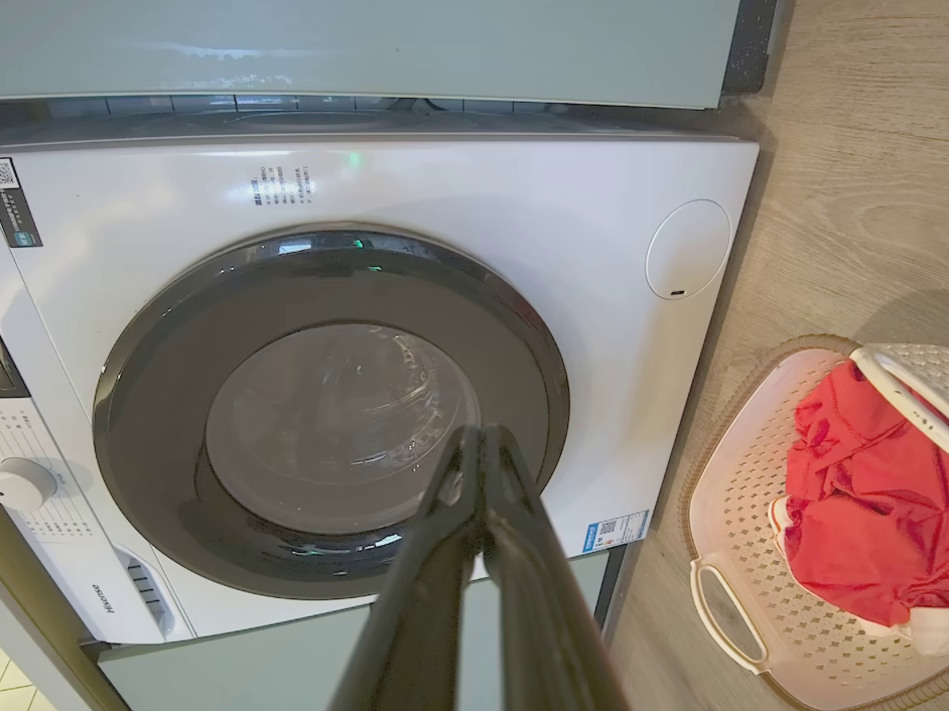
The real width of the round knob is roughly 0.052 m.
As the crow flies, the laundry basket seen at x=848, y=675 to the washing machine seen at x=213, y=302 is 0.614 m.
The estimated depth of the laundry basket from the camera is 0.399 m.
